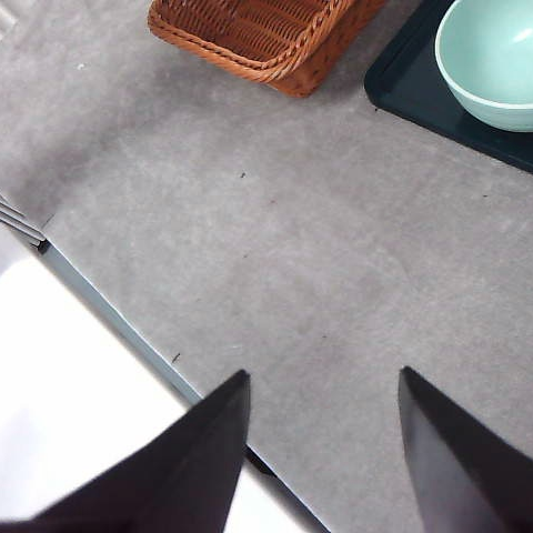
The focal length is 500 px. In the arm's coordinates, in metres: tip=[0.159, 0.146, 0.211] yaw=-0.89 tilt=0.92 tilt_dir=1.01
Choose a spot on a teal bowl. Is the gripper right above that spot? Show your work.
Teal bowl: at (529, 66)
Spot straight below the gripper: (453, 467)
Gap right in the picture ≈ 0.085 m
Gap up in the picture ≈ 0.261 m
Picture right, in the arm's axes = (cos(yaw), sin(yaw)) = (cos(-0.89), sin(-0.89)) = (0.629, -0.777)
Picture up, in the arm's axes = (-sin(yaw), cos(yaw)) = (0.777, 0.629)
Move = gap right × picture right + gap up × picture up = 0.085 × (0.629, -0.777) + 0.261 × (0.777, 0.629) = (0.256, 0.098) m
Target = tip + move = (0.159, 0.146) + (0.256, 0.098) = (0.415, 0.244) m
Distance to move = √(0.256² + 0.098²) = 0.274 m
Lined up (within 0.02 m)? 0.274 ≥ 0.02, so no
